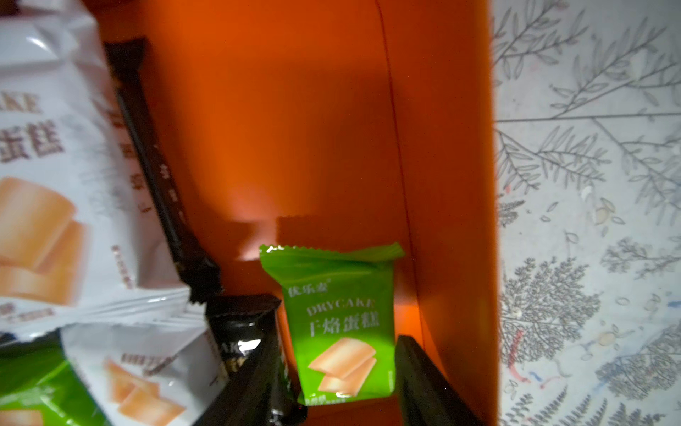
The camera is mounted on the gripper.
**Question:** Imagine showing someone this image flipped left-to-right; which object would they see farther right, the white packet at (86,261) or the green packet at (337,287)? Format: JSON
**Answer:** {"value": "the white packet"}

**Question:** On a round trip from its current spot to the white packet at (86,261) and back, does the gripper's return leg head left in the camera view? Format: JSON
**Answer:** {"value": "no"}

